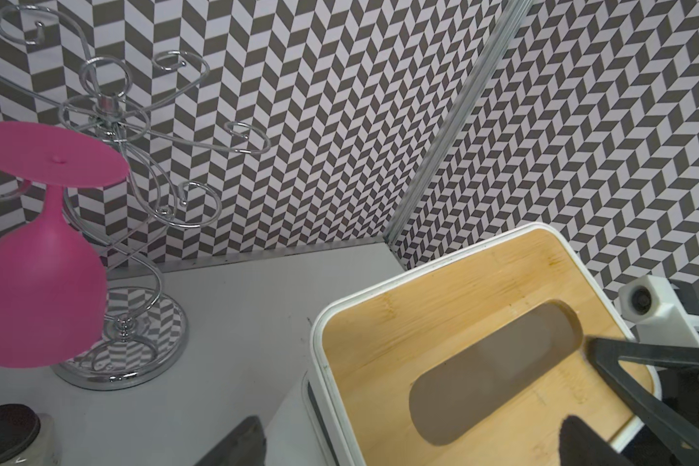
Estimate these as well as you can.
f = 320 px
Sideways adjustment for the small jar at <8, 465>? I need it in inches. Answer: left 13.0 in
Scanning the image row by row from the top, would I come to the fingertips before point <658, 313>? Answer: no
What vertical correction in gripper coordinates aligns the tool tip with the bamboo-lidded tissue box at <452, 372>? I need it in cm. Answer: down 4.3 cm
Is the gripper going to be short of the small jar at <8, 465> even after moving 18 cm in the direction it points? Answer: no
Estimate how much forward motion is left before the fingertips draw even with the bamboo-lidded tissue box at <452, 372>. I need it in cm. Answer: approx. 5.5 cm
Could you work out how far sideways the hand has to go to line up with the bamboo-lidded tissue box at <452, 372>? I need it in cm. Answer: right 3.0 cm
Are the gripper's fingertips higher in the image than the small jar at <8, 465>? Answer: yes
